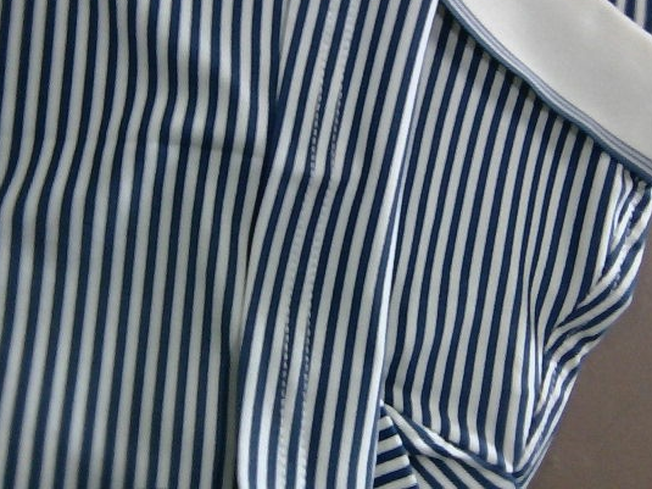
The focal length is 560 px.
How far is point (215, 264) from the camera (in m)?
0.172
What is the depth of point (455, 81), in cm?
18.9
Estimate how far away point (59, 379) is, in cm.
16.6
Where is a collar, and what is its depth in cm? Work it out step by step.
Position in the image: (588, 61)
Endpoints: (532, 86), (613, 5)
Apparent size = sqrt((613 - 532)**2 + (86 - 5)**2) = 115 px
True size ~ 4.0 cm
Depth = focal length * true size / apparent size = 560 * 4.0 / 115 = 19.5 cm
